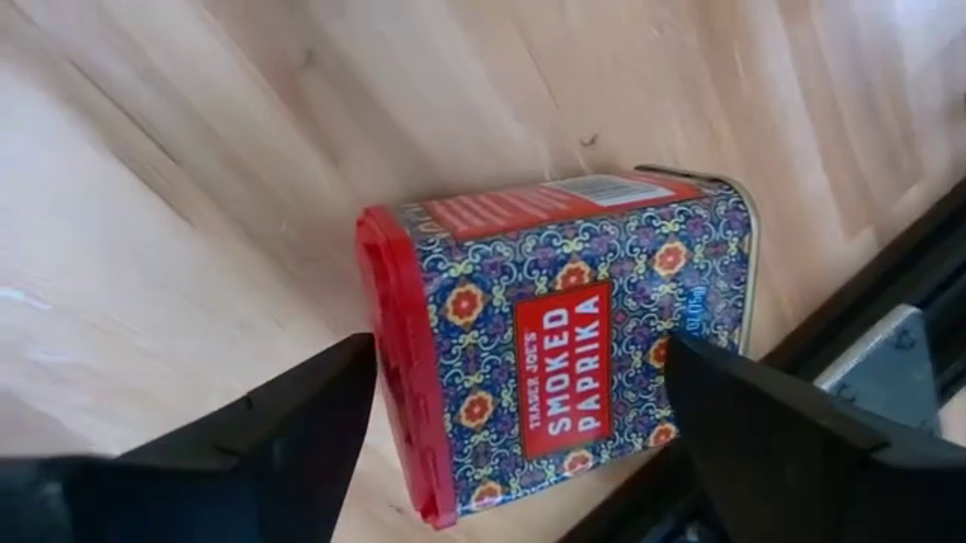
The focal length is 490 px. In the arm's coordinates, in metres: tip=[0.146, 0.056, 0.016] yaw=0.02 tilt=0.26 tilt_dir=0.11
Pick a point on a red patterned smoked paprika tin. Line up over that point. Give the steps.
Red patterned smoked paprika tin: at (566, 340)
Spot straight below the gripper: (529, 354)
Offset right in the picture ≈ 0.003 m
Offset up in the picture ≈ 0.010 m
Picture right, in the arm's axes = (cos(yaw), sin(yaw)) = (cos(0.02), sin(0.02)) = (1.000, 0.020)
Picture up, in the arm's axes = (-sin(yaw), cos(yaw)) = (-0.020, 1.000)
Move = offset right * picture right + offset up * picture up = 0.003 * (1.000, 0.020) + 0.010 * (-0.020, 1.000) = (0.003, 0.010) m
Target = tip + move = (0.146, 0.056) + (0.003, 0.010) = (0.149, 0.066) m
Distance to move = sqrt(0.003^2 + 0.010^2) = 0.010 m
Lined up already (within 0.02 m)? 0.010 < 0.02, so yes
